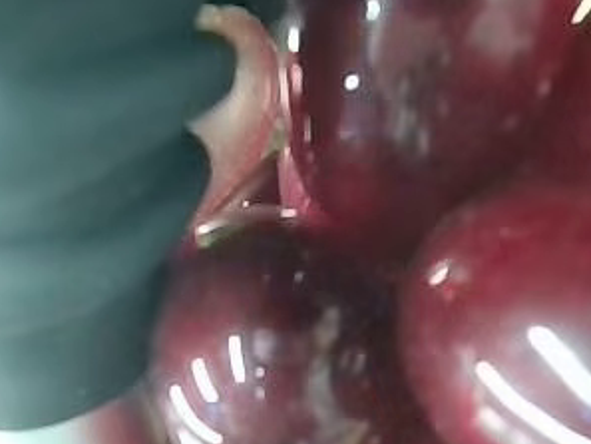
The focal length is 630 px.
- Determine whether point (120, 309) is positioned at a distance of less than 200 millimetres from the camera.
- yes
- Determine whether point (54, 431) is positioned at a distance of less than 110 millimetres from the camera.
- yes
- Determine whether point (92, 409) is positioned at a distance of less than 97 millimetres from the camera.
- yes
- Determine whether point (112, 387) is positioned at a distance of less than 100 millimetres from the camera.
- yes
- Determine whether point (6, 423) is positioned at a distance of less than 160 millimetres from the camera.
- yes
